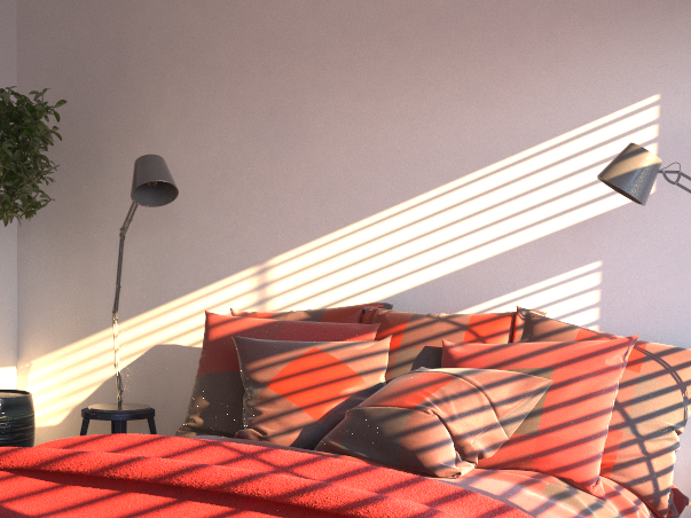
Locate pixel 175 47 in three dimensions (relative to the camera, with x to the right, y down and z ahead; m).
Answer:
(-0.80, -0.99, 5.01)

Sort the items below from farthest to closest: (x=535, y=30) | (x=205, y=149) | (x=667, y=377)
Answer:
(x=205, y=149)
(x=535, y=30)
(x=667, y=377)

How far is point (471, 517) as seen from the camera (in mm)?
2401

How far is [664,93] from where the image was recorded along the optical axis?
393 centimetres

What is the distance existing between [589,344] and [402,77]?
1.55m

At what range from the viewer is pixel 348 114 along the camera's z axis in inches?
180

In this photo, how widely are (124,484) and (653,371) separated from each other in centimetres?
195

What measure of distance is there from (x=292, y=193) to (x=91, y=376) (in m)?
1.48

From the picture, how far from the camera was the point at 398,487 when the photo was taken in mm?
2559

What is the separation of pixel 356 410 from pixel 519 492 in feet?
2.20

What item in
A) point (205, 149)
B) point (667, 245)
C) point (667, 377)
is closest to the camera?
point (667, 377)

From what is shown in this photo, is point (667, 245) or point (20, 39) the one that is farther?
point (20, 39)

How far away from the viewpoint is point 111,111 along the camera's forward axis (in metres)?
5.18

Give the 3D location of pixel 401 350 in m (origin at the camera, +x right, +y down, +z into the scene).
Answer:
(0.22, 0.36, 3.97)

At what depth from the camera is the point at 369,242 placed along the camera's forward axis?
450cm

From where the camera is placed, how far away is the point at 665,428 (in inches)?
137

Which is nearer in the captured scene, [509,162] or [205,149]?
[509,162]

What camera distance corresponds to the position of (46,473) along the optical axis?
109 inches

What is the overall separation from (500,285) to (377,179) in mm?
733

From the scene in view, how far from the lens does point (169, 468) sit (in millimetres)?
2500

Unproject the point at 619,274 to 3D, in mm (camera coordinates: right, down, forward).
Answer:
(1083, 60, 3980)

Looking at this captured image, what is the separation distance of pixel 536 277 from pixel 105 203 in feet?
7.41

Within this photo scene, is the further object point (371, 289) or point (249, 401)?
point (371, 289)
